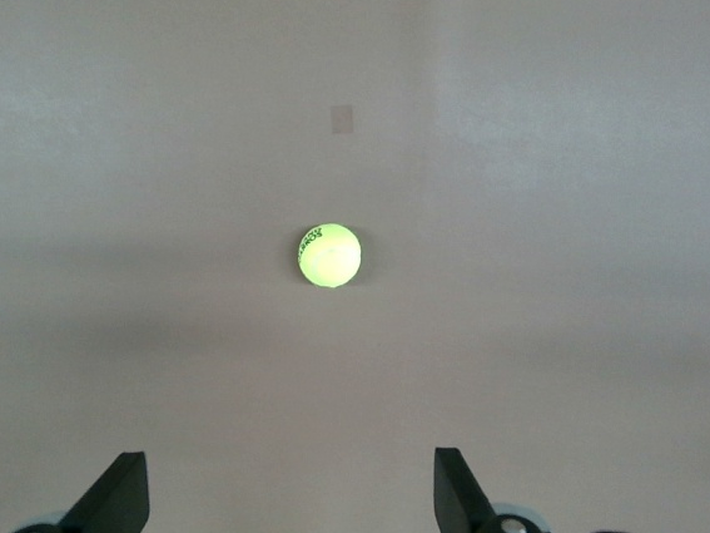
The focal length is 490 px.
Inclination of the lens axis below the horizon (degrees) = 79
